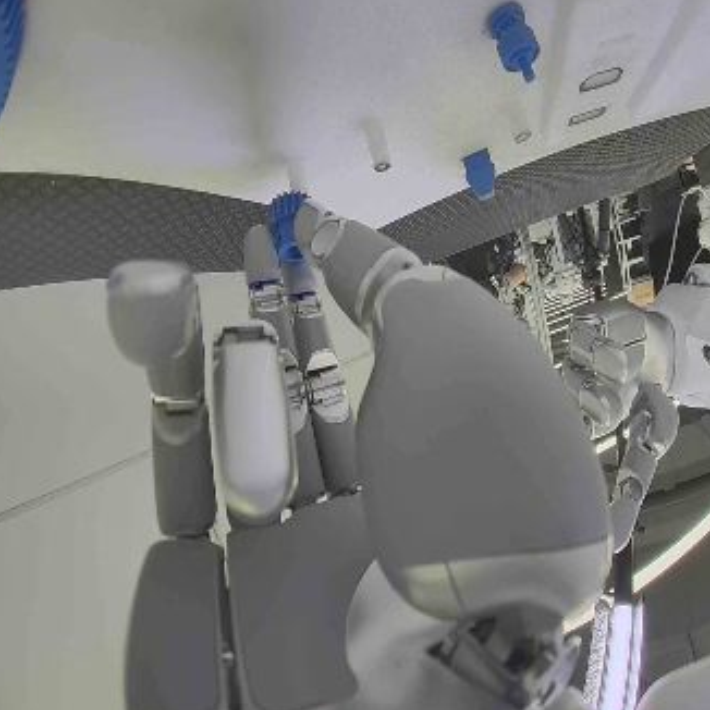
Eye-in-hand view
(1) please estimate depth for the surface at (582,140)
[mm] Number only.
Solution: 163
(2) Looking at this photo, is the surface at (323,90) or the surface at (303,138) farther from where the picture was taken?
Solution: surface at (303,138)
(3) The surface at (567,234) or the surface at (573,88): which one is farther away from the camera?
Solution: surface at (567,234)
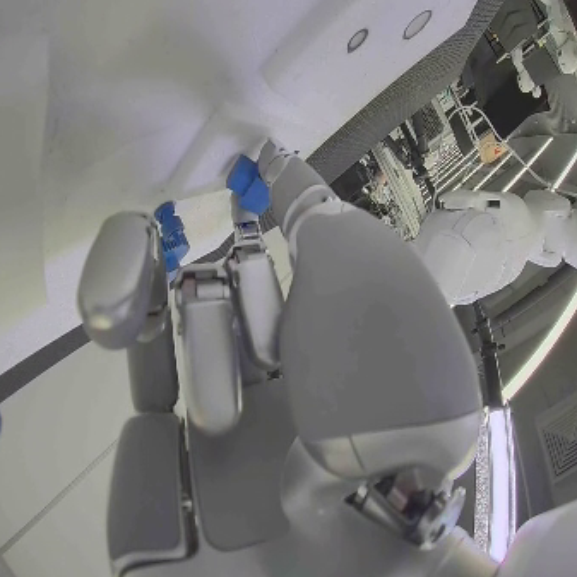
(4) please estimate depth for the surface at (245,93)
[mm] Number only.
Solution: 84
(5) Looking at this photo, is the surface at (255,112) or the surface at (423,173) farther from where the picture was taken?
Solution: surface at (423,173)
(6) The surface at (290,113) or the surface at (392,72): which one is farther away from the camera?
Solution: surface at (392,72)
